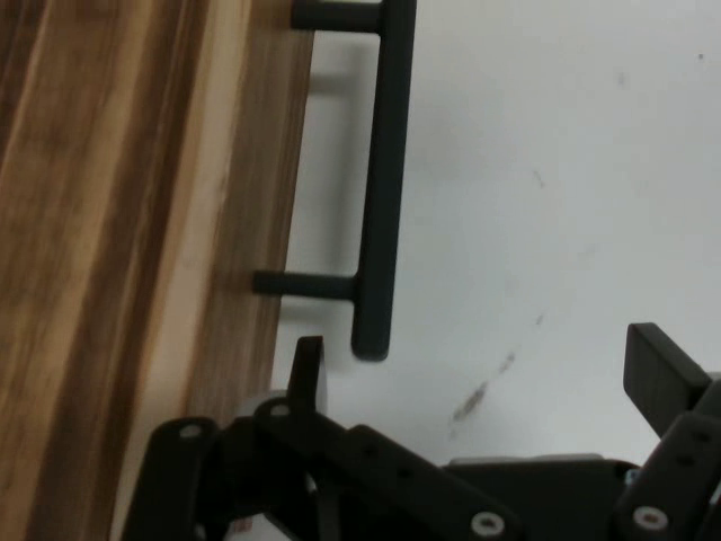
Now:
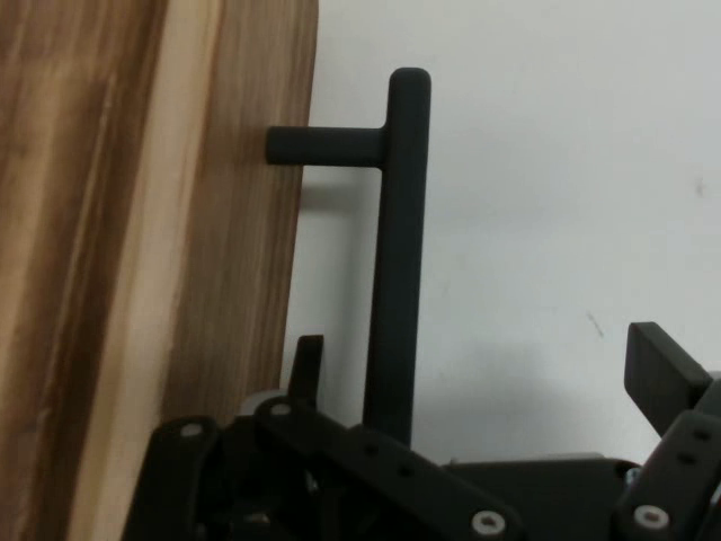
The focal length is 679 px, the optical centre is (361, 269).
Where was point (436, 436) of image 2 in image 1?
[415, 257]
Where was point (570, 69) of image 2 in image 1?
out of view
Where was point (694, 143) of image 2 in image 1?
[617, 50]
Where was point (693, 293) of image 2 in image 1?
[611, 156]
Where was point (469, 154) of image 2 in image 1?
[445, 55]
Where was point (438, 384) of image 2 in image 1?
[418, 221]
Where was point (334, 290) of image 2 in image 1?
[337, 153]
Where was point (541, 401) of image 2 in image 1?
[495, 232]
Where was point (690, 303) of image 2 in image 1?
[609, 164]
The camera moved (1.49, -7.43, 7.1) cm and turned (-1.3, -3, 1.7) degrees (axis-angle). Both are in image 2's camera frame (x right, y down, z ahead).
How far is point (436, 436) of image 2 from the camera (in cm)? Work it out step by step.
In image 1: (415, 257)
Lens distortion: small
Without the rotation = (415, 257) rotated by (1.3, 3, -1.7) degrees = (450, 239)
Disparity in y = 239 - 436 = -197 px
Pixels from centre = 239 - 269 = -30 px
Depth = (focal length × move down - pixels from centre × move ahead) / disparity = (679 × (-7.43) - (-30) × 7.1) / (-197) = (-5044.97 - (-213)) / (-197) = -4831.97 / (-197) = 24.5 cm
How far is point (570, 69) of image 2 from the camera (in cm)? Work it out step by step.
In image 1: out of view, so can't triangulate
Depth ≈ 28.6 cm
